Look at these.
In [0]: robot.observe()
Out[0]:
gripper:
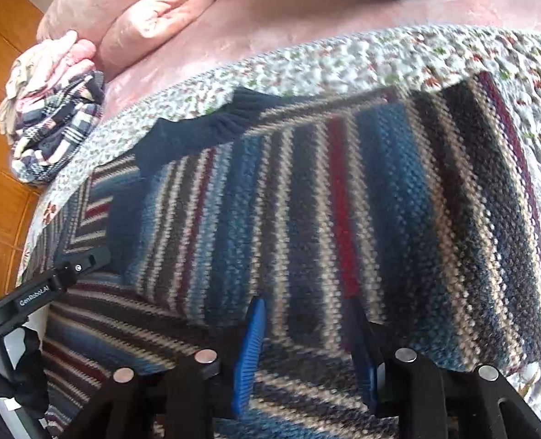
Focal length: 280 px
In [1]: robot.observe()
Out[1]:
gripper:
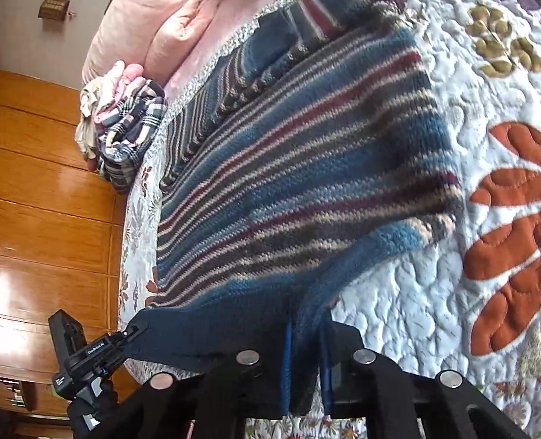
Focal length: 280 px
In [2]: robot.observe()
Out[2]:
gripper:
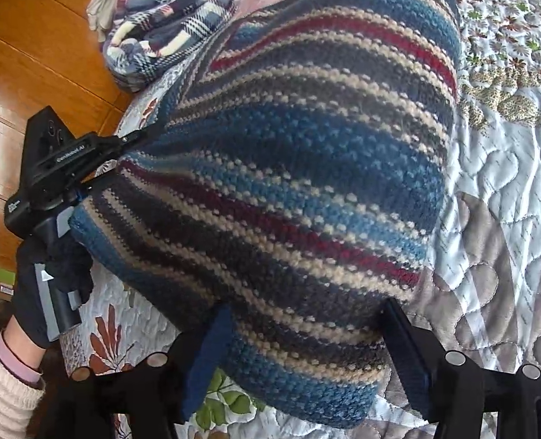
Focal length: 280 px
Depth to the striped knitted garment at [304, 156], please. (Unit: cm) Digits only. 9.8
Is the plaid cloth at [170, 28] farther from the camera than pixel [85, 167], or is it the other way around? plaid cloth at [170, 28]
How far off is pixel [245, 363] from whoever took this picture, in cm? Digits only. 11.0
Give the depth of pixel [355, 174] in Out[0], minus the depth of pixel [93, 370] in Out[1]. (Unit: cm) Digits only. -11.8
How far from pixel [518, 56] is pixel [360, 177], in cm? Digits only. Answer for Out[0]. 20.7
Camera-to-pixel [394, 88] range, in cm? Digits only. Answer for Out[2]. 9.2
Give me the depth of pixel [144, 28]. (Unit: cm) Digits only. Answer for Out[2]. 39.7
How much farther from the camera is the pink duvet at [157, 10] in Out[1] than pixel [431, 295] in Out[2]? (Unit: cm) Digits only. 53.7
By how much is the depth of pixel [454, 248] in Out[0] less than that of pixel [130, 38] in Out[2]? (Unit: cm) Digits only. 29.3
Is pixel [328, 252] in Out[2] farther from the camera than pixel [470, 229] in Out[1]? Nope
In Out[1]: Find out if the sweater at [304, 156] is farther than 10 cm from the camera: Yep
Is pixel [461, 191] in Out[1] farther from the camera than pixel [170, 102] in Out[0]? Nope
